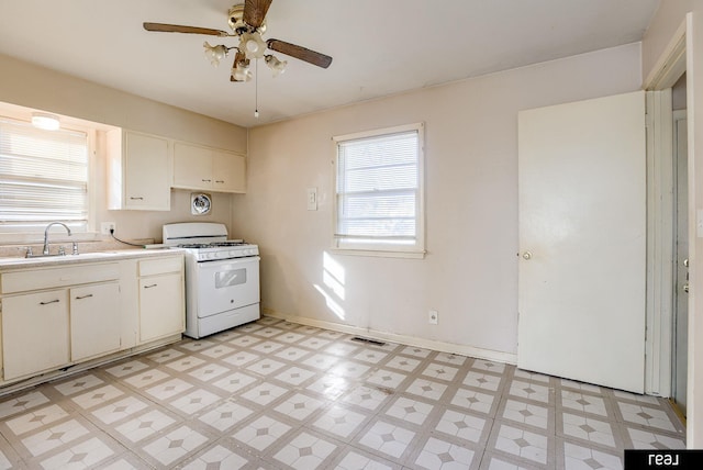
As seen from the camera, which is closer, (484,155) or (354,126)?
(484,155)

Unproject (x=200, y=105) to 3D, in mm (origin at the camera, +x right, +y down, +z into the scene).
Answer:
(-1659, -1417, 3770)

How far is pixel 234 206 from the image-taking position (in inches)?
189

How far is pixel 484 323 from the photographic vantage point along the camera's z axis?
3035 millimetres

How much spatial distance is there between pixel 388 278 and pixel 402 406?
4.74 ft

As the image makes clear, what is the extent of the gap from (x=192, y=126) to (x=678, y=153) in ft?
14.5

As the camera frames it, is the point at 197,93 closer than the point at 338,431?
No

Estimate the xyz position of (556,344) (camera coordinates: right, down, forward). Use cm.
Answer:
(158, 84, 264)

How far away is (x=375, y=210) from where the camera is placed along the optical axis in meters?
3.64

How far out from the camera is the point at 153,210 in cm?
370

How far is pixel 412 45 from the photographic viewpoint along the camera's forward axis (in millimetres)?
2521

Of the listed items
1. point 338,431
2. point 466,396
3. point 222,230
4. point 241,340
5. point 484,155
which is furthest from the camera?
point 222,230

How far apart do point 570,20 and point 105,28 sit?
3.05 meters

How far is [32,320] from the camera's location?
100 inches

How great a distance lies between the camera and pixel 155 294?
3348 mm

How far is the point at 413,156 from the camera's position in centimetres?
338

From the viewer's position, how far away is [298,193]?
4172 millimetres

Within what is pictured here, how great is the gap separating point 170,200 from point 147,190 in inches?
15.5

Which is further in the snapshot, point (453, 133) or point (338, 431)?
point (453, 133)

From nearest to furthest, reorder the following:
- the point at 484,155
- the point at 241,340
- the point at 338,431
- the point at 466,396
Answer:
the point at 338,431 → the point at 466,396 → the point at 484,155 → the point at 241,340

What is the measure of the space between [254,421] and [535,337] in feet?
7.11

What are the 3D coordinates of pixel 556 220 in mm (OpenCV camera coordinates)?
(1574, -114, 2637)

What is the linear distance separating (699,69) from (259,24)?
212 centimetres
